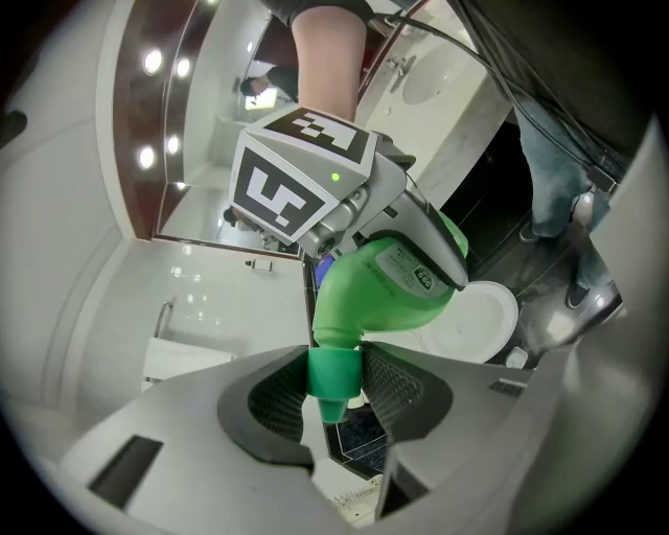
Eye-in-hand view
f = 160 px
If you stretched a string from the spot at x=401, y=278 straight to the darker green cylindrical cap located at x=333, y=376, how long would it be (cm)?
8.3 cm
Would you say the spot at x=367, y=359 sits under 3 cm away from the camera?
no
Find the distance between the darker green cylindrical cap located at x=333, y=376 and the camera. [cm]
7.1 cm
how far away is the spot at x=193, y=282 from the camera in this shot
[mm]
703 mm
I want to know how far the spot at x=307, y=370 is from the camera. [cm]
7.8 cm
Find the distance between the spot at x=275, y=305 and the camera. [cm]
85.1 cm
